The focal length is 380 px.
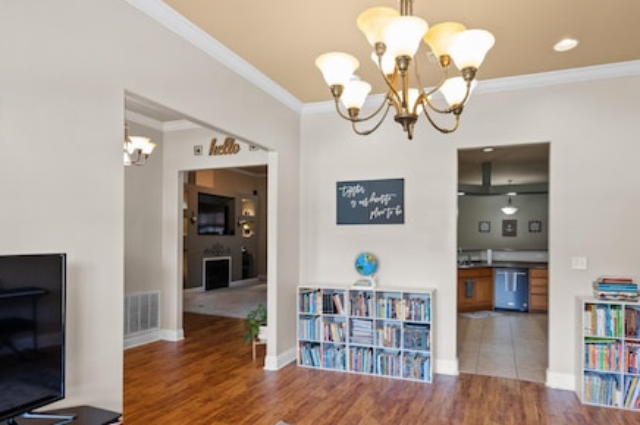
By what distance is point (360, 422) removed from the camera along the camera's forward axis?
2.81 metres

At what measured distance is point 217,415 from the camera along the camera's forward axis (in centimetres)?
302

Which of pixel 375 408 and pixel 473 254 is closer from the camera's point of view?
pixel 375 408

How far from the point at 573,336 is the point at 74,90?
4247 millimetres

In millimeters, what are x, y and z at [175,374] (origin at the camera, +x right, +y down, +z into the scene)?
(-1429, 1639, 3936)

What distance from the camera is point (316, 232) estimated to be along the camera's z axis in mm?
4493

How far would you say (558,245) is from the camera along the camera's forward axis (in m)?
3.38

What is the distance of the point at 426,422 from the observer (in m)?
2.77

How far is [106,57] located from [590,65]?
3.81 meters

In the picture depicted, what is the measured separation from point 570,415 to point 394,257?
2074 mm

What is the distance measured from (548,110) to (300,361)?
3633 millimetres

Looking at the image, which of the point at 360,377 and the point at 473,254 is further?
the point at 473,254

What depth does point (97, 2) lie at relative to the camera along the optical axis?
235cm

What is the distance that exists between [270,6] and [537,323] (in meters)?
5.82

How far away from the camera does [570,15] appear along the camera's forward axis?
8.19ft

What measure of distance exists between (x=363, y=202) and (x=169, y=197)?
9.26 ft

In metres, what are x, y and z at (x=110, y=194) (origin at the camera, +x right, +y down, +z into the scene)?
(-1.22, -0.10, 2.38)

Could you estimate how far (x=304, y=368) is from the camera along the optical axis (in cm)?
407

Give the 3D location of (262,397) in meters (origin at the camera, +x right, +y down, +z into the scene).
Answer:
(-0.48, 1.62, 3.31)

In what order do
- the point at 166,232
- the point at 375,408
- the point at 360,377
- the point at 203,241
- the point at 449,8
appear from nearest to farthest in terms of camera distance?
the point at 449,8 < the point at 375,408 < the point at 360,377 < the point at 166,232 < the point at 203,241

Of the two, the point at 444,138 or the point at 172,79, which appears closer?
the point at 172,79

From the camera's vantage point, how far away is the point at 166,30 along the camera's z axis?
2.78 metres

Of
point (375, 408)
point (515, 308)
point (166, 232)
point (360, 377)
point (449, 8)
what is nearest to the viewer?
point (449, 8)
